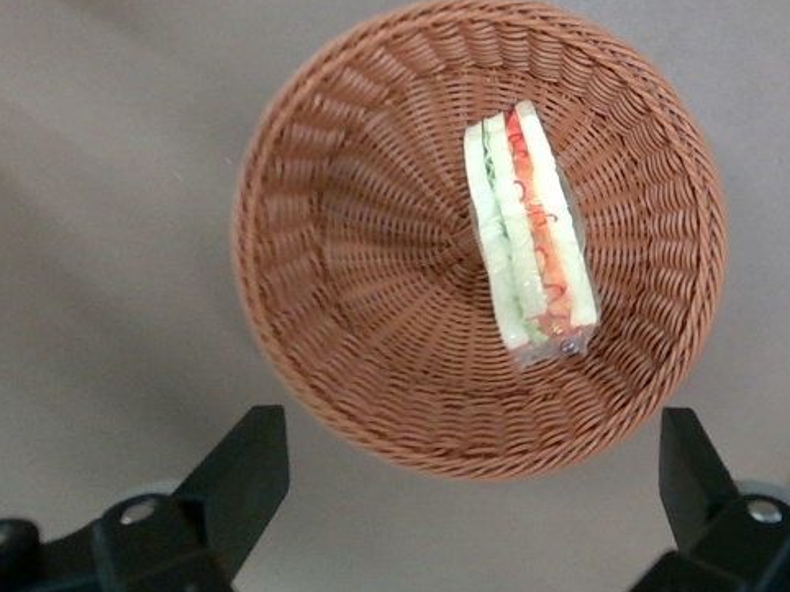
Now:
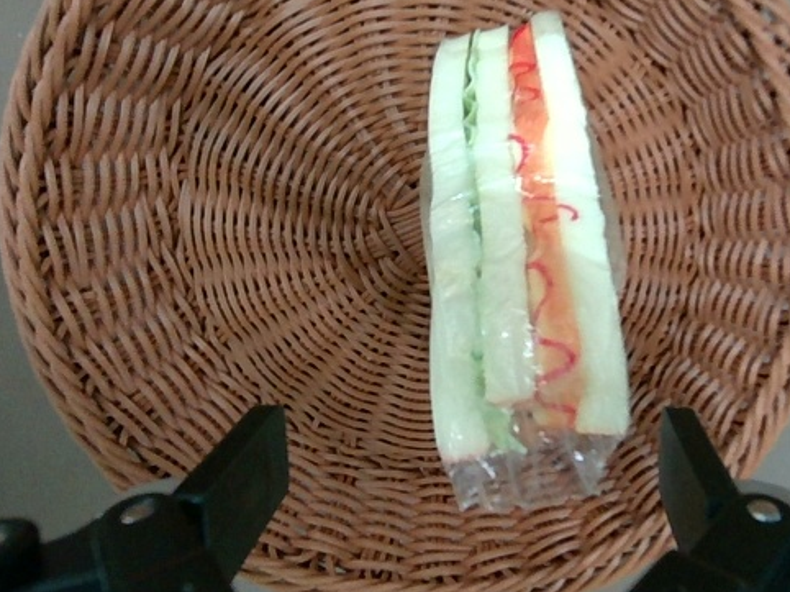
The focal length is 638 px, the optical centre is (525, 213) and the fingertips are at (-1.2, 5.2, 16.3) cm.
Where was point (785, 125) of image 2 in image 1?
[673, 143]
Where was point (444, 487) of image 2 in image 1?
[516, 402]
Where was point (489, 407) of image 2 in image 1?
[526, 321]
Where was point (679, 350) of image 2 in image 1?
[648, 288]
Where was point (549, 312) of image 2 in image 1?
[549, 270]
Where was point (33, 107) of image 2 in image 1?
[249, 212]
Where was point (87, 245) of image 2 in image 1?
[283, 286]
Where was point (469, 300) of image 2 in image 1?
[507, 272]
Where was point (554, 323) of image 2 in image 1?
[551, 275]
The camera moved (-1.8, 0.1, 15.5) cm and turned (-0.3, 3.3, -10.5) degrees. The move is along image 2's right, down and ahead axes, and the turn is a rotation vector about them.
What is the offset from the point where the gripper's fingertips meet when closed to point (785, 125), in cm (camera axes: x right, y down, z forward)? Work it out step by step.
Match in image 1: (673, 143)
Lens distortion: small
Corrected for the turn = (673, 143) rotated by (0.3, -3.3, 10.5) degrees = (645, 165)
Parallax in x = 645 - 785 = -140 px
Pixels from centre = 645 - 525 = 120 px
Depth = (focal length · move right - pixels from centre · move ahead) / parallax = (638 · (-1.8) - 120 · 15.5) / (-140) = (-1148.4 - 1860) / (-140) = -3008.4 / (-140) = 21.5 cm
Right of the camera = (x - centre x) · depth / focal length = (785 - 525) · 21.5 / 638 = 8.8 cm
Down from the camera = (y - centre y) · depth / focal length = (125 - 213) · 21.5 / 638 = -3.0 cm
From the fingertips = (right, down, depth) - fingertips = (8.8, -3.0, 21.5) - (-1.2, 5.2, 16.3) = (10.0, -8.2, 5.2) cm
Between the fingers? no
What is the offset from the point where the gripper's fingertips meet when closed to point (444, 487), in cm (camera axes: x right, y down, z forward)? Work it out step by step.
Match in image 1: (516, 402)
Lens distortion: small
Corrected for the turn = (516, 402) rotated by (0.3, -3.3, 10.5) degrees = (445, 391)
Parallax in y = 391 - 487 = -96 px
Pixels from centre = 391 - 213 = 178 px
Depth = (focal length · move down - pixels from centre · move ahead) / parallax = (638 · 0.1 - 178 · 15.5) / (-96) = (63.8 - 2759) / (-96) = -2695.2 / (-96) = 28.1 cm
Right of the camera = (x - centre x) · depth / focal length = (444 - 525) · 28.1 / 638 = -3.6 cm
Down from the camera = (y - centre y) · depth / focal length = (487 - 213) · 28.1 / 638 = 12.1 cm
From the fingertips = (right, down, depth) - fingertips = (-3.6, 12.1, 28.1) - (-1.2, 5.2, 16.3) = (-2.4, 6.9, 11.8) cm
Between the fingers? no
